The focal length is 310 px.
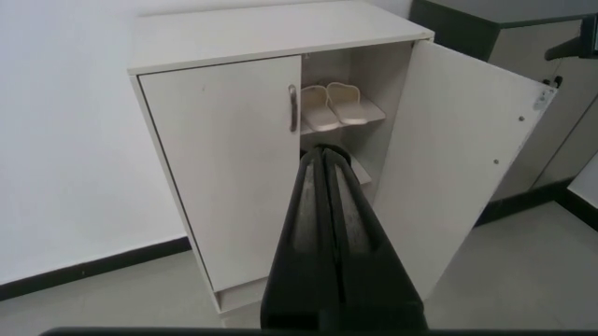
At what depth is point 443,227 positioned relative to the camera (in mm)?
602

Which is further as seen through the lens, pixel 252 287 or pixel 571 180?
pixel 571 180

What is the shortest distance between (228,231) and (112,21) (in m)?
0.452

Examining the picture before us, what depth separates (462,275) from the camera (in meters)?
0.959

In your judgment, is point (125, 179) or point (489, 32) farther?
point (125, 179)

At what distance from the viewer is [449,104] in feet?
1.652

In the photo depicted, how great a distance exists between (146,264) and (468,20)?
1.062 metres

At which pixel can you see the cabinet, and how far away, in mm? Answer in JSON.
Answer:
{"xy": [271, 34], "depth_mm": 477}

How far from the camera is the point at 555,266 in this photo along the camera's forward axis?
0.997 metres

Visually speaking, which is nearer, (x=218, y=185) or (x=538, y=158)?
(x=218, y=185)

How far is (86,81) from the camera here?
0.606 metres

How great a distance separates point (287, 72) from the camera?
45.1cm

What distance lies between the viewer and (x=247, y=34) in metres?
0.476

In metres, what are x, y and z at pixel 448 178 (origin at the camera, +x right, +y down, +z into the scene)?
(0.275, 0.013, 0.556)

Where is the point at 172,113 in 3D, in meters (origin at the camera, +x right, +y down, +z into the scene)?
(-0.174, -0.081, 0.423)

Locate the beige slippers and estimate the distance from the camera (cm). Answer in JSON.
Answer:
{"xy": [338, 105], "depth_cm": 67.0}

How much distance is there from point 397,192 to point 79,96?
71.0cm

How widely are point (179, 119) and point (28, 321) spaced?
84.4cm

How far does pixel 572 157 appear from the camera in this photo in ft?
3.339
